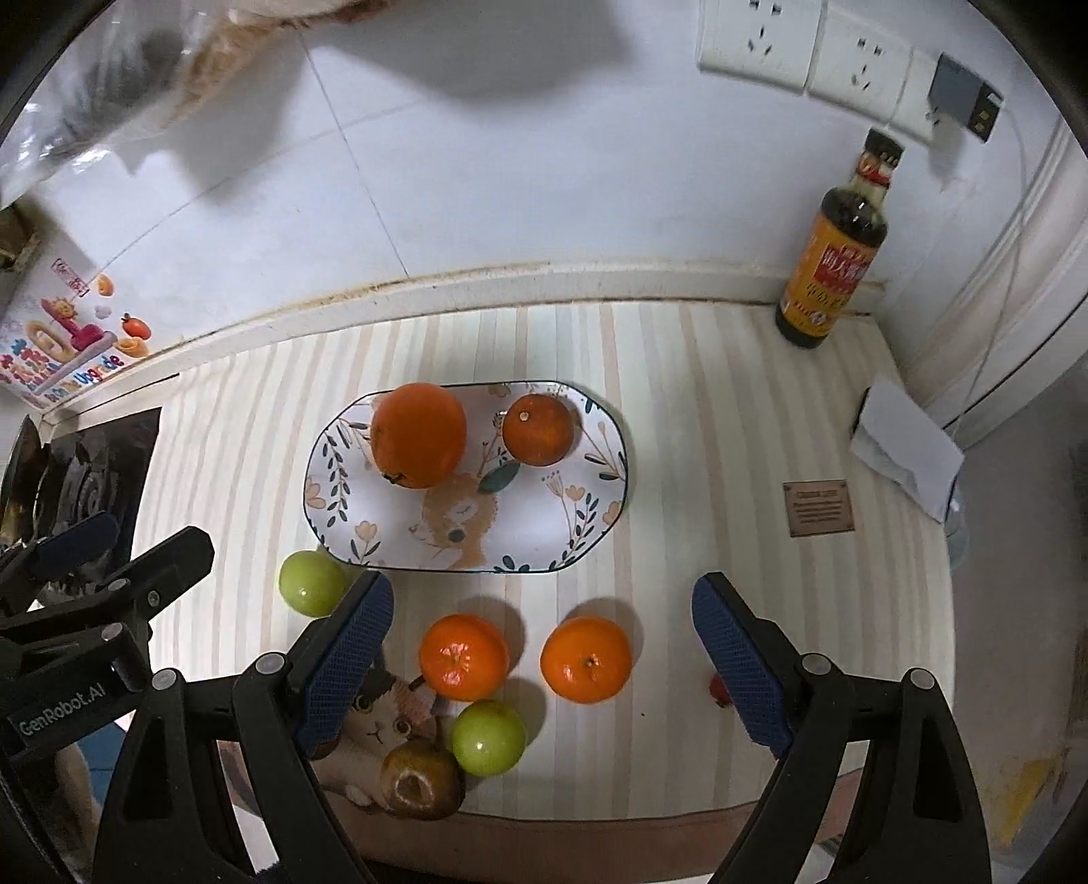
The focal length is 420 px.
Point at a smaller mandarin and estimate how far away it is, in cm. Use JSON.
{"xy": [538, 430], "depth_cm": 30.1}
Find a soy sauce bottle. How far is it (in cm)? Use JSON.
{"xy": [834, 258], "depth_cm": 26.1}
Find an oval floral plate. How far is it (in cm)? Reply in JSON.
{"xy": [599, 476], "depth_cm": 33.0}
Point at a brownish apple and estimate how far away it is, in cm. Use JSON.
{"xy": [422, 776], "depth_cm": 22.0}
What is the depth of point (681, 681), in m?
0.278
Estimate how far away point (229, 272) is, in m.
0.337
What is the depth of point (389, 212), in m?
0.311
